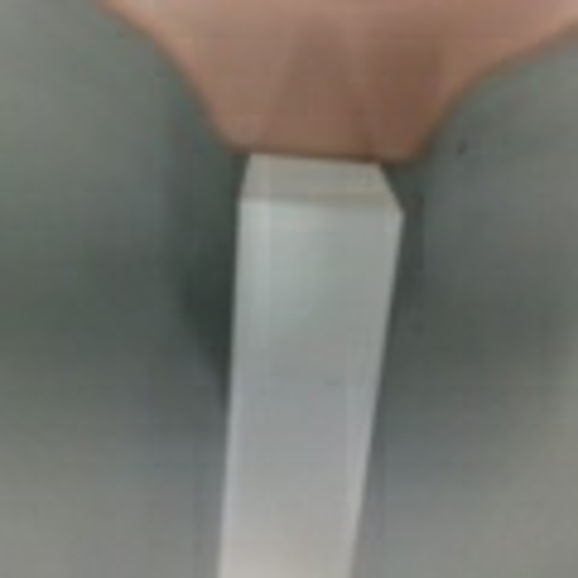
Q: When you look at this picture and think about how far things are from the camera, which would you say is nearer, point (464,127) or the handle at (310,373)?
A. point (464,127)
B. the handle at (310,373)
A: B.
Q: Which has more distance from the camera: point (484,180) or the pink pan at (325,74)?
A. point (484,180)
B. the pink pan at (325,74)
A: A.
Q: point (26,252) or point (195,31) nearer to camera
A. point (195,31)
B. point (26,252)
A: A.
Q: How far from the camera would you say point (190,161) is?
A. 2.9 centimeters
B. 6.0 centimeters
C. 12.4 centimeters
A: C.
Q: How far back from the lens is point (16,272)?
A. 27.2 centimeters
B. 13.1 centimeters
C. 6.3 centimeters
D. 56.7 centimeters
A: B.
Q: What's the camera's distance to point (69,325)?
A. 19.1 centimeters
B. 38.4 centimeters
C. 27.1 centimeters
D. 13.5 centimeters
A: D.
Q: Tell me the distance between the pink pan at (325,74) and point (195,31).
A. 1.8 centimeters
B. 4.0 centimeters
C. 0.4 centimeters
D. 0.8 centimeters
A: A.
